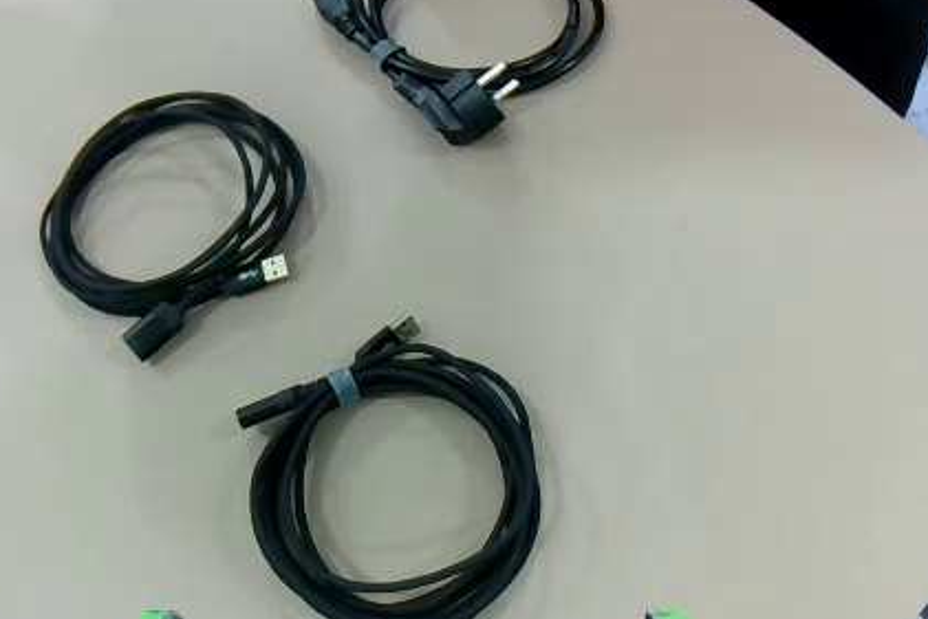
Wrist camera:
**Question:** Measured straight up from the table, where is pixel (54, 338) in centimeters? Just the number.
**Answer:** 0.0

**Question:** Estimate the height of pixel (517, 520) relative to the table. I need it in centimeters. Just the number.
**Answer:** 1.7

